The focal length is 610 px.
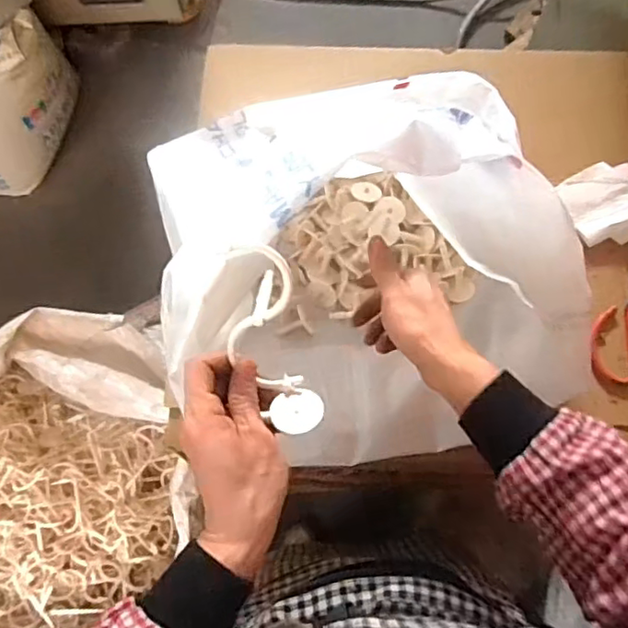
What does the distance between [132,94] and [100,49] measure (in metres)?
0.140

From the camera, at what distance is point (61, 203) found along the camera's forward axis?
5.789 ft

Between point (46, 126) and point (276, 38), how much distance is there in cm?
82.8

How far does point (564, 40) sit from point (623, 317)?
1003mm

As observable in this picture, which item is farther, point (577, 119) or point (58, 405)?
point (58, 405)

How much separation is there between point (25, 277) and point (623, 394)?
160.6 centimetres

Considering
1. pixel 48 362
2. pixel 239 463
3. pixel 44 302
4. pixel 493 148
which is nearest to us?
pixel 239 463

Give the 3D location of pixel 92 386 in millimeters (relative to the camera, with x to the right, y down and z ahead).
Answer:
(-391, 128, 1073)

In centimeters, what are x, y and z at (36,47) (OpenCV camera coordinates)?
(-60.6, -58.2, 132.7)

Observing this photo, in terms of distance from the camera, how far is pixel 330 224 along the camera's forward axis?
72.7cm

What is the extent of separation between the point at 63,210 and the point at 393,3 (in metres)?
1.249

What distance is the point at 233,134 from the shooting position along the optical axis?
2.370ft

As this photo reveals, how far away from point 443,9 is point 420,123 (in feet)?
5.878

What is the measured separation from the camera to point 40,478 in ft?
3.644

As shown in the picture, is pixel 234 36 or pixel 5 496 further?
pixel 234 36

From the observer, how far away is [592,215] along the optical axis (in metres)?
0.763

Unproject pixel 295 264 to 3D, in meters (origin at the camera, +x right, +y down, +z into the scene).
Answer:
(-0.022, -0.058, 0.715)

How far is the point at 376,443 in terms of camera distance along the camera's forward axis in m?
0.639

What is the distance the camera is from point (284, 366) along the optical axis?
66.8 centimetres

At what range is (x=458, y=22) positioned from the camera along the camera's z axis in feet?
6.603

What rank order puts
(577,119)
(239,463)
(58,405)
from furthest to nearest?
(58,405) → (577,119) → (239,463)

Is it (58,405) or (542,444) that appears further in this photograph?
(58,405)

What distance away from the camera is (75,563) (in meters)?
1.118
